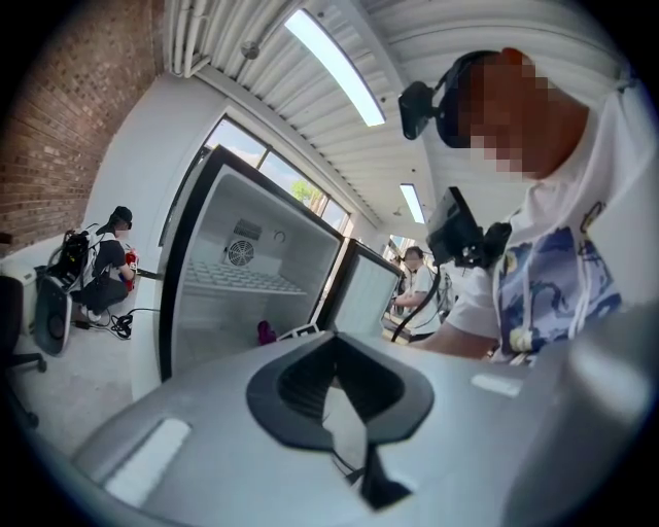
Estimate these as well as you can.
Q: The spot at (395, 227) is how far from the camera? Use metres. Format: JSON
A: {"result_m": 3.95}
Q: The spot at (379, 214) is how far from the camera? Use metres. Format: JSON
A: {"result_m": 4.16}
Q: The spot at (354, 141) is how far from the camera? Use metres. Format: JSON
A: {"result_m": 1.93}
Q: The spot at (436, 186) is how far from the camera? Use metres. Format: JSON
A: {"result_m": 1.94}
Q: The spot at (279, 285) is how far from the camera? Use metres. Format: JSON
A: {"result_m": 0.44}
Q: The spot at (322, 123) is how far from the camera? Use metres. Format: JSON
A: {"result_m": 1.76}
